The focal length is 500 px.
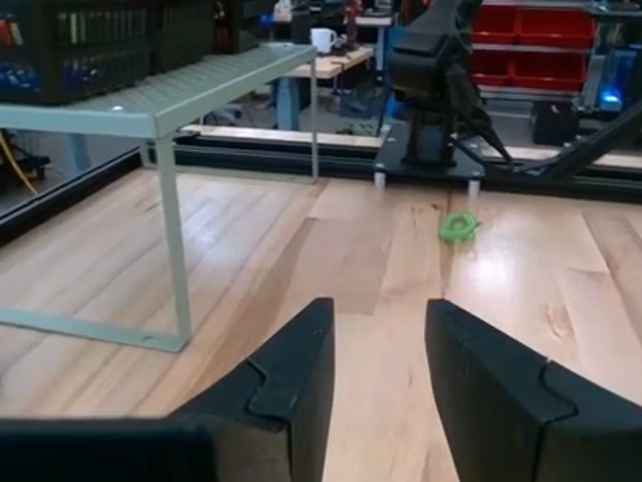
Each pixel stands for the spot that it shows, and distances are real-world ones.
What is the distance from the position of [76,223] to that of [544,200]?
0.494 metres

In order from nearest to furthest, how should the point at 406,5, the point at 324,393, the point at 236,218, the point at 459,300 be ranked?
the point at 324,393 < the point at 459,300 < the point at 236,218 < the point at 406,5

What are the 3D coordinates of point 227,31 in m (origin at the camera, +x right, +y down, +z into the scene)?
(-0.085, -0.191, 0.456)

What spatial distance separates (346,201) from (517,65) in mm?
3482

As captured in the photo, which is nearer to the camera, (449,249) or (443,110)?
(449,249)

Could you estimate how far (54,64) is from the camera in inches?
10.26

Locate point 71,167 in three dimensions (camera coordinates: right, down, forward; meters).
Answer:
(-1.290, -0.380, 2.620)

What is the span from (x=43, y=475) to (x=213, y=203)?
1.709 feet

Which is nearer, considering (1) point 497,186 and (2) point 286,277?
(2) point 286,277

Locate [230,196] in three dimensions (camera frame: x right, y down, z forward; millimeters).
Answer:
(-99, -49, 558)

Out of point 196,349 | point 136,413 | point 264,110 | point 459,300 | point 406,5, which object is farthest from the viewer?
point 406,5

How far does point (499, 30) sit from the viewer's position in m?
3.461

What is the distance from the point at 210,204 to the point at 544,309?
0.346 m

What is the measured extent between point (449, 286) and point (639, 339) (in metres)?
0.134

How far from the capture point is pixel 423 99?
54.8 cm

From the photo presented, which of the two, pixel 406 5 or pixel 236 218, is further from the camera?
pixel 406 5

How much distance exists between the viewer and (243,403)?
0.063m

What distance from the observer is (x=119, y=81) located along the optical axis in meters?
0.314

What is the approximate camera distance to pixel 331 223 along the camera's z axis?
49.8 cm

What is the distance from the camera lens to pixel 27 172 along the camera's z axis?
8.942 feet

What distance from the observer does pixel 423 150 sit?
576mm

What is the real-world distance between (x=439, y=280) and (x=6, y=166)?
9.371ft

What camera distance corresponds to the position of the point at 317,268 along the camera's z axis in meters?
0.420
